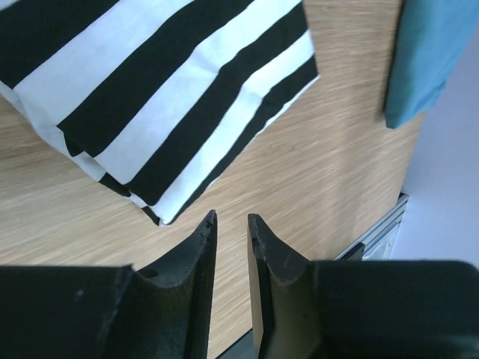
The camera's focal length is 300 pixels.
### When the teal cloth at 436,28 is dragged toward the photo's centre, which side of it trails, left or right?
right

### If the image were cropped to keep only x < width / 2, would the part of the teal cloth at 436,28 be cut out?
yes

